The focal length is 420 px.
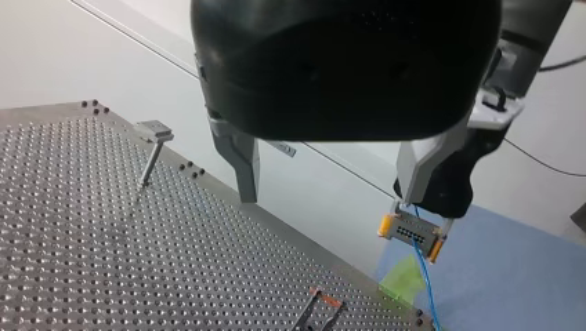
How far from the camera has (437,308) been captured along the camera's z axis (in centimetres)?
94.7

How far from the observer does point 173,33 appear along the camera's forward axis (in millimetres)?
1447

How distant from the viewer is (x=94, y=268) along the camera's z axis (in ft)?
1.655

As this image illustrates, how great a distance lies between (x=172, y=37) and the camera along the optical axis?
142.0 centimetres

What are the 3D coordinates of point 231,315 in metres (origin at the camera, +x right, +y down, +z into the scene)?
(-0.086, 0.178, 0.547)

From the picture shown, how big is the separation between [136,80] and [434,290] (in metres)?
1.081

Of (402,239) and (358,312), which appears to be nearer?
(402,239)

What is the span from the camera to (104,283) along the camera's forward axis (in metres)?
0.495

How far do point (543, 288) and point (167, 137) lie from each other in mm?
928

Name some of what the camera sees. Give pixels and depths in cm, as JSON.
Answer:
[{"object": "connector", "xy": [412, 232], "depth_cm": 42.6}]

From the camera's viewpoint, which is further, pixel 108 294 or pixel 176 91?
pixel 176 91

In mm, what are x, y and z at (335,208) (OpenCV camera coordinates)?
(110, 90, 1236)

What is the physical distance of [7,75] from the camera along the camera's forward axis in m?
1.518

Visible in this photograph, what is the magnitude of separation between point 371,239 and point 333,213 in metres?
0.132

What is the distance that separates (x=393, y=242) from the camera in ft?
3.506

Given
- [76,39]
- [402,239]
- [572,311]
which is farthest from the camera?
[76,39]

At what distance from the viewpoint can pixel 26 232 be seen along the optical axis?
500 millimetres

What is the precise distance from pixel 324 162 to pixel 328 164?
0.015 metres
